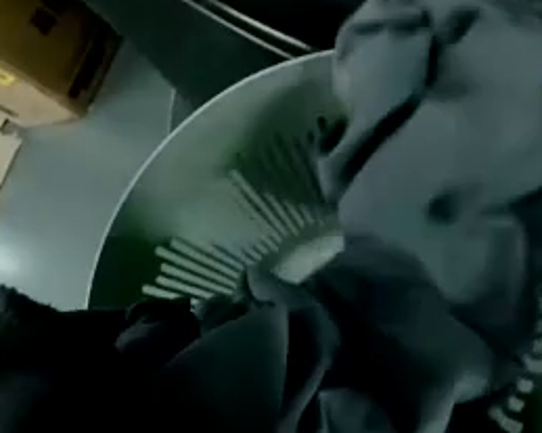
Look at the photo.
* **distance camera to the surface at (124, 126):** 31.3 in
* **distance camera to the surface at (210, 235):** 13.6 in
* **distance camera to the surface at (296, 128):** 11.6 in
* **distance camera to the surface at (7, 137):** 45.6 in
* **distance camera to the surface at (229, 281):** 15.9 in
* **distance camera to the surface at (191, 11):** 8.9 in
